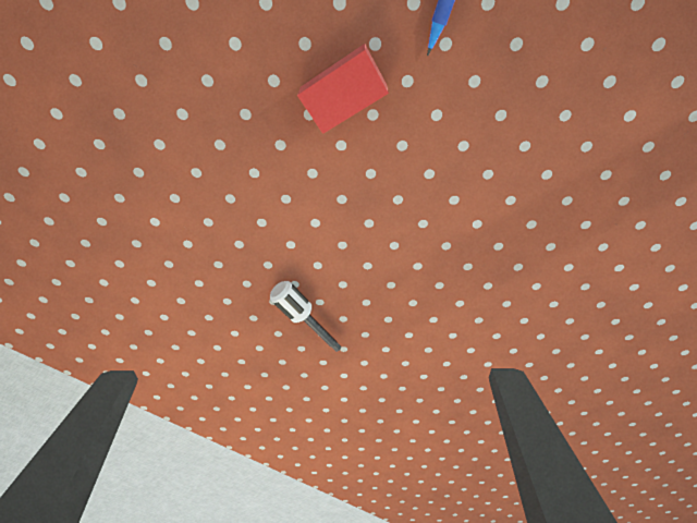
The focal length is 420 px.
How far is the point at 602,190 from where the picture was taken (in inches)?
14.28

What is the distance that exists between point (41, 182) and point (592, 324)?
0.56m

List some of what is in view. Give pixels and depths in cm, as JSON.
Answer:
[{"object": "screwdriver", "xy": [300, 309], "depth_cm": 41.9}, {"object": "block", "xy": [343, 89], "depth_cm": 29.4}]

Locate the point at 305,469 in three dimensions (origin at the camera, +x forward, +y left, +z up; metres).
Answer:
(0.667, 0.069, -0.331)

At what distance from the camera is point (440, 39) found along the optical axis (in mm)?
294

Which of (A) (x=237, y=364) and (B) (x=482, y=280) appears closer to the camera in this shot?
(B) (x=482, y=280)

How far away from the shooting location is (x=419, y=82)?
1.021 ft

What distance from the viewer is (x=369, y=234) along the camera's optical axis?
0.39 m

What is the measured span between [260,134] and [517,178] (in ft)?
0.72

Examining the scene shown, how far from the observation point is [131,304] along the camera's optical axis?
17.85 inches

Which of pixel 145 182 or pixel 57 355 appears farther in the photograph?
pixel 57 355

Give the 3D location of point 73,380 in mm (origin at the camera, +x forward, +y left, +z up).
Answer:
(1556, 1023, -444)

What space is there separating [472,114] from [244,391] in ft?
1.40

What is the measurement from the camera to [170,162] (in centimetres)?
35.3

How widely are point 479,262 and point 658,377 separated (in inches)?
12.13

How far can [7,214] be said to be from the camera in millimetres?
386

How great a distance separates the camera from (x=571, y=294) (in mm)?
436
